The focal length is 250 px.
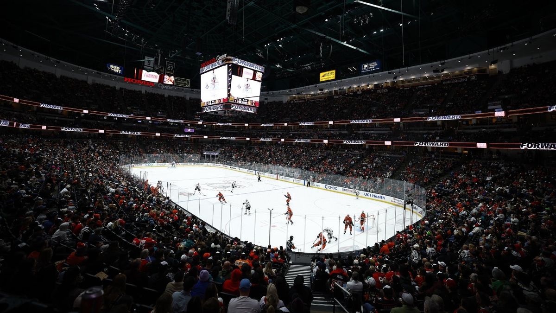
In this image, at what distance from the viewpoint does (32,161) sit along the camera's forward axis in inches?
630

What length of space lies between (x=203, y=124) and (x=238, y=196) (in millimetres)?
41099

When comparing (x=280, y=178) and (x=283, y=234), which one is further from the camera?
(x=280, y=178)

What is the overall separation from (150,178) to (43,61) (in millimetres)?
29500

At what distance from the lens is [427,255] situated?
8.65 metres

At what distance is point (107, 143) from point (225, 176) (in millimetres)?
25339

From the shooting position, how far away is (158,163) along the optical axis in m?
39.4

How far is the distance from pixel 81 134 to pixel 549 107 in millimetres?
61352

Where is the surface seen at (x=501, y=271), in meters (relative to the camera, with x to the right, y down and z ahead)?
(4.42, 2.28, 4.86)

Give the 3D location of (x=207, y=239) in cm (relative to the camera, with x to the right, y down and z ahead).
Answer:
(-273, 320, 948)

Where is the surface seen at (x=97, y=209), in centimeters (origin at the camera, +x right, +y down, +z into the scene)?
(-690, 203, 937)

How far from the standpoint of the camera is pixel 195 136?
5616cm

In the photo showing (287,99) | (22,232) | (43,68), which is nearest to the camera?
(22,232)

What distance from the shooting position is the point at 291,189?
28.3 m

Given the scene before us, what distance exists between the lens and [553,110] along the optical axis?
19.3 meters

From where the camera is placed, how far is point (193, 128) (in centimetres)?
5841

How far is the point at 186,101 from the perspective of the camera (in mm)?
61906

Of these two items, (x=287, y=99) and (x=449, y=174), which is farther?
(x=287, y=99)

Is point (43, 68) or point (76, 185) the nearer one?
point (76, 185)

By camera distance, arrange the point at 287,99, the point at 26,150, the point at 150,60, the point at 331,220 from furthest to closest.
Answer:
the point at 287,99 > the point at 150,60 > the point at 26,150 > the point at 331,220

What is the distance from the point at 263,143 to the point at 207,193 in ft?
109

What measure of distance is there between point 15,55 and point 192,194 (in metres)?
37.9

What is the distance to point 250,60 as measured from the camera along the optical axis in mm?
44156
